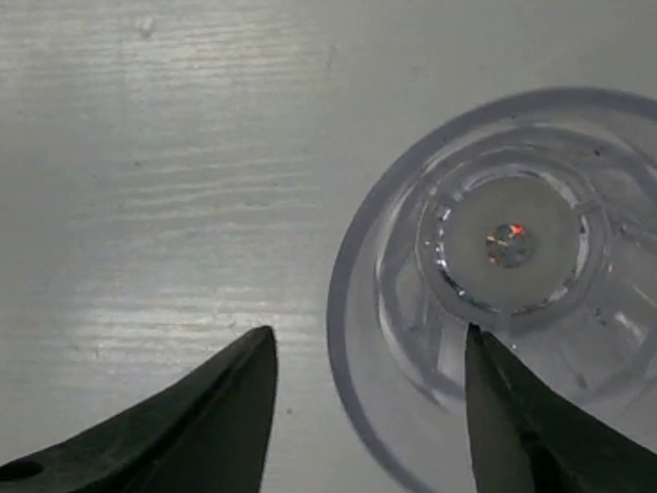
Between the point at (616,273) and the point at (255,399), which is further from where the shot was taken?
the point at (616,273)
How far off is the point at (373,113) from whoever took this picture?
20.6 cm
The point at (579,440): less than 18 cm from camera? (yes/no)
yes
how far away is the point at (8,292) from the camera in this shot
23.1 cm
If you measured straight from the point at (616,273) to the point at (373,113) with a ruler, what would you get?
8.7 cm
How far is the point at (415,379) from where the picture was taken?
21.6 cm
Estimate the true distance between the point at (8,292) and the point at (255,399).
13.6 cm
